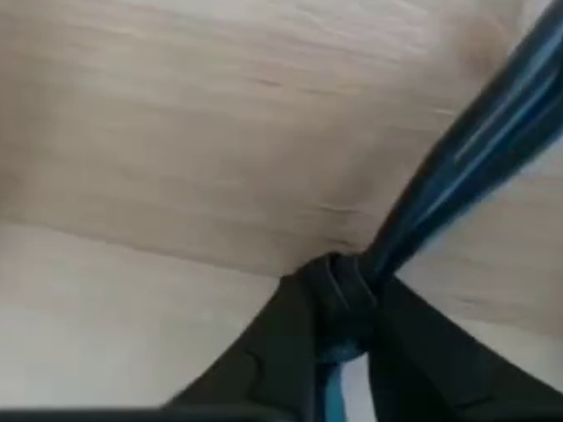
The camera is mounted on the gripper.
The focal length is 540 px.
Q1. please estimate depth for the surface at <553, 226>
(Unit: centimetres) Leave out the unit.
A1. 9.8

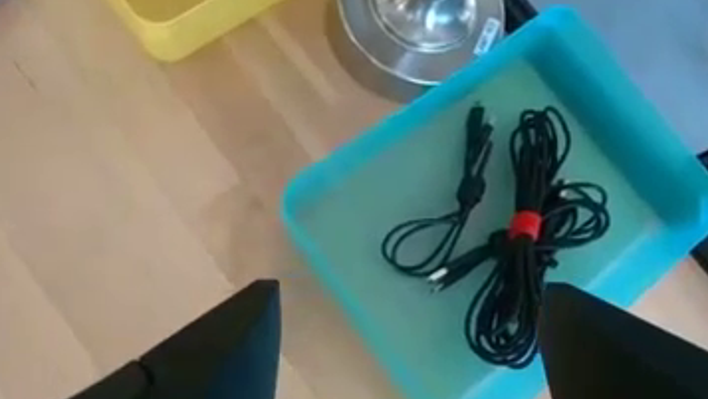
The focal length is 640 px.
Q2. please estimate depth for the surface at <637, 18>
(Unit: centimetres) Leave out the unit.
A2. 162.3

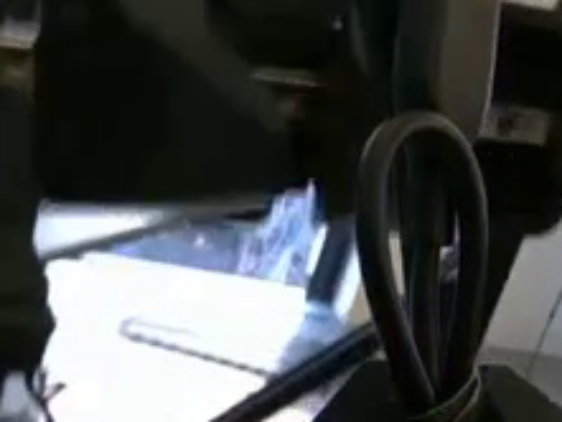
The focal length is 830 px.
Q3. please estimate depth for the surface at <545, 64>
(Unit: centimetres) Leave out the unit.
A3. 21.7

